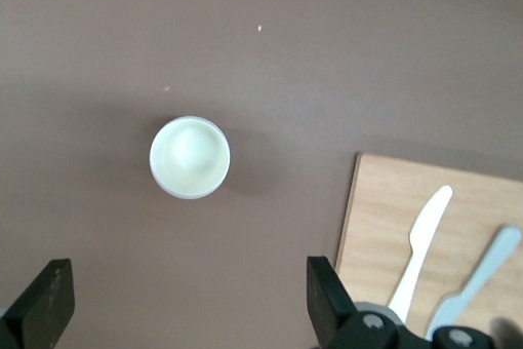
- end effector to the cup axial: 26.3 centimetres
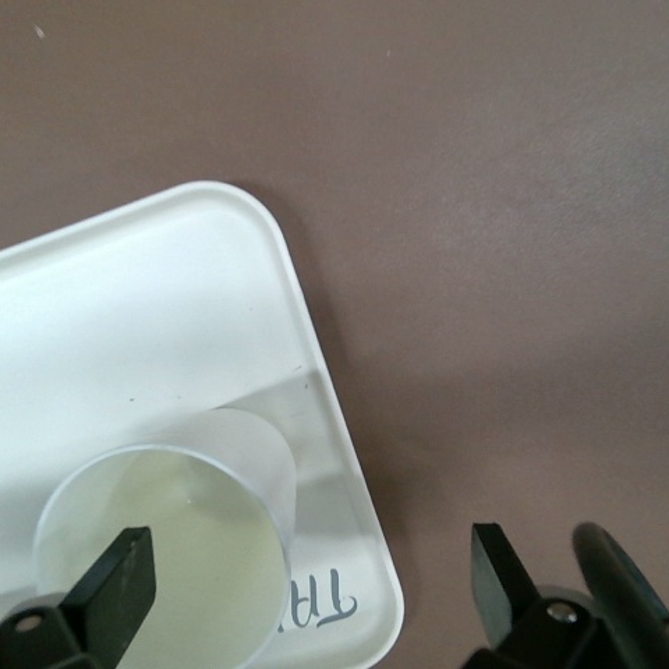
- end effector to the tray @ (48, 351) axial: 7.9 centimetres
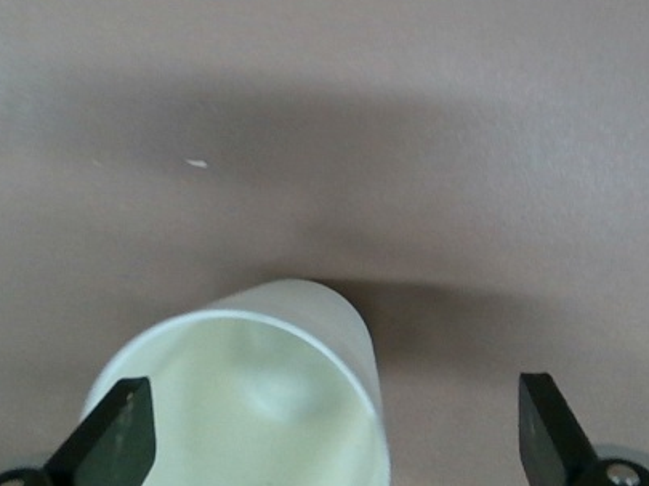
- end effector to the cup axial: 4.3 centimetres
